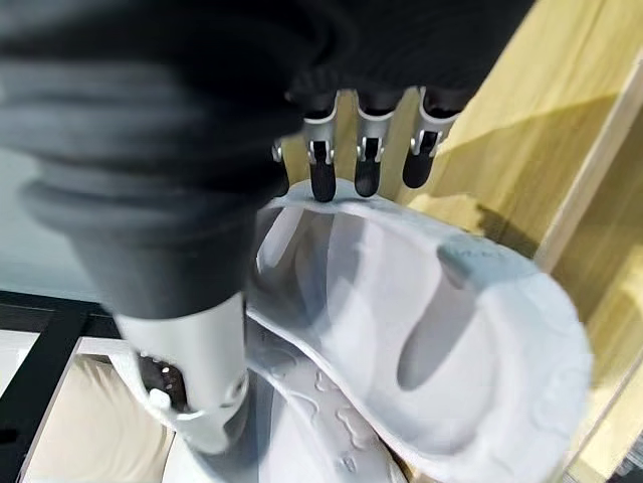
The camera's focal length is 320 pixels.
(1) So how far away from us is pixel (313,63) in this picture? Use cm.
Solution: 6.4 cm.
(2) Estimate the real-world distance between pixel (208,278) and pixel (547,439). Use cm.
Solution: 12.5 cm.
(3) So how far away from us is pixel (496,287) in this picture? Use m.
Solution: 0.125 m.
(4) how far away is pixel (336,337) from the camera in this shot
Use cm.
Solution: 18.7 cm.
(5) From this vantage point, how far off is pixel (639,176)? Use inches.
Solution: 4.8 in.
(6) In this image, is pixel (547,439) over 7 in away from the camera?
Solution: No.
